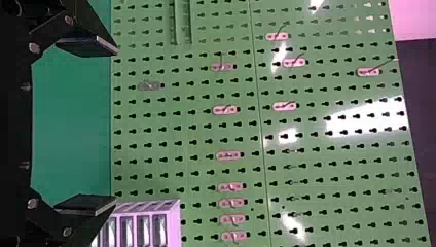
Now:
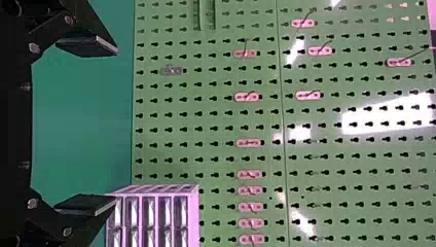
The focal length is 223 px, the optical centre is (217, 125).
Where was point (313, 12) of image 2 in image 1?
[286, 26]
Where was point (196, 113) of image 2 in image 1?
[175, 128]
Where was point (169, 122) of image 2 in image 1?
[148, 138]
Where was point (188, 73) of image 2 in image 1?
[166, 88]
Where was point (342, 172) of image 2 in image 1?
[321, 180]
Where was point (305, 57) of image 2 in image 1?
[281, 69]
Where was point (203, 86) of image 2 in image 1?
[181, 101]
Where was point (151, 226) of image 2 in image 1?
[130, 246]
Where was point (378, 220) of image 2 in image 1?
[357, 226]
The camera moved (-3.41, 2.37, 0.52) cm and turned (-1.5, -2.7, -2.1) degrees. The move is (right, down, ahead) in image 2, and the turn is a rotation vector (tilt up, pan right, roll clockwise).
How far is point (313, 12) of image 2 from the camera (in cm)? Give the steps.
Match in image 1: (286, 26)
Lens distortion: small
Without the rotation = (286, 26) rotated by (1.5, 2.7, 2.1) degrees = (302, 20)
Disparity in x = 302 - 313 = -11 px
Pixels from centre = 302 - 217 = 85 px
Depth = (focal length * move right - pixels from centre * move ahead) / disparity = (223 * (-3.41) - 85 * 0.52) / (-11) = (-760.43 - 44.2) / (-11) = -804.63 / (-11) = 73.1 cm
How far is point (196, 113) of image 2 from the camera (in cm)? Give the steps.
Match in image 1: (175, 128)
Lens distortion: small
Without the rotation = (175, 128) rotated by (1.5, 2.7, 2.1) degrees = (186, 121)
Disparity in x = 186 - 196 = -10 px
Pixels from centre = 186 - 217 = -31 px
Depth = (focal length * move right - pixels from centre * move ahead) / disparity = (223 * (-3.41) - (-31) * 0.52) / (-10) = (-760.43 - (-16.12)) / (-10) = -744.31 / (-10) = 74.4 cm
